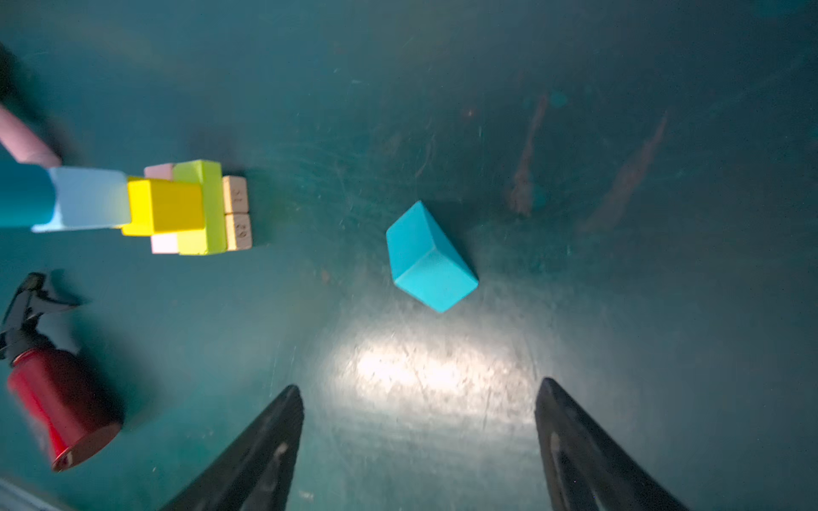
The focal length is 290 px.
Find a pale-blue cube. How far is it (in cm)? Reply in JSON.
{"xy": [433, 274], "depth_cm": 15.1}
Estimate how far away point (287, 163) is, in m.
0.204
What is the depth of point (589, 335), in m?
0.147
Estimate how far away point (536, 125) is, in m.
0.149
